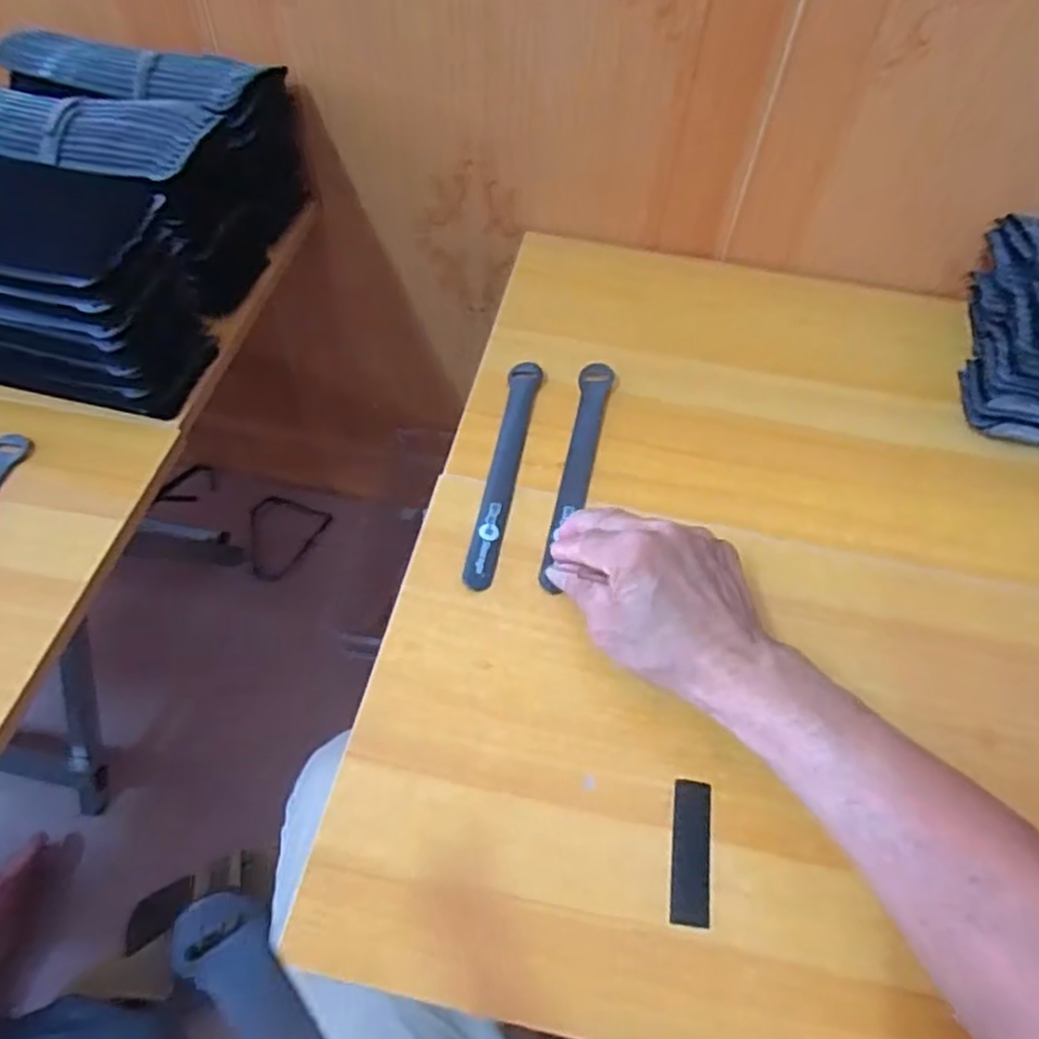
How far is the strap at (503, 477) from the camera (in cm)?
51.6
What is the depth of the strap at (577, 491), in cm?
51.7
